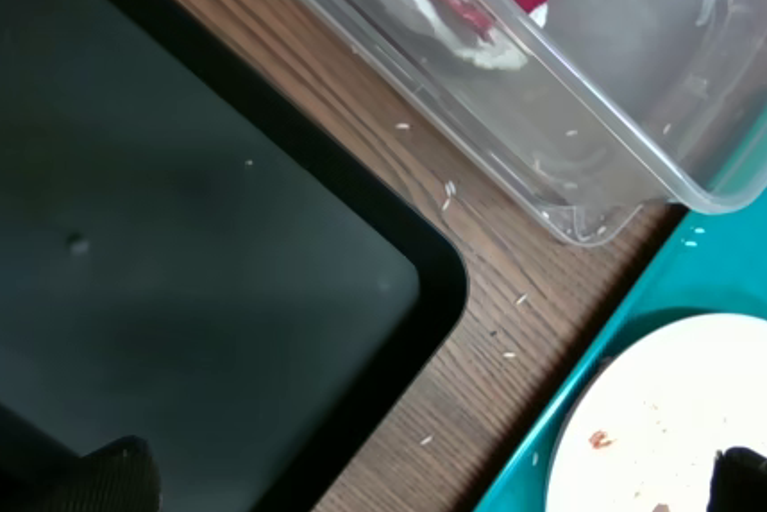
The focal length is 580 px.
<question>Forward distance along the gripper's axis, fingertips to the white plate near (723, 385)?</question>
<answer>17.1 centimeters</answer>
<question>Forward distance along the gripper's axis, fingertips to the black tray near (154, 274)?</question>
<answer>14.2 centimeters</answer>
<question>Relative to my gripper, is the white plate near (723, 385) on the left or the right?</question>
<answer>Right</answer>
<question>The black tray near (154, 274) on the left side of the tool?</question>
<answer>Yes</answer>
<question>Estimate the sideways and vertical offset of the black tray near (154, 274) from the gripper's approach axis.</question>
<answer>11.6 centimeters left; 3.7 centimeters down</answer>
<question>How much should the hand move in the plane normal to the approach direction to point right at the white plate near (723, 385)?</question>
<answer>14.9 centimeters right; 11.6 centimeters down</answer>
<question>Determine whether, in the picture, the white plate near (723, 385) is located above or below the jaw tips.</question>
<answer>Above</answer>
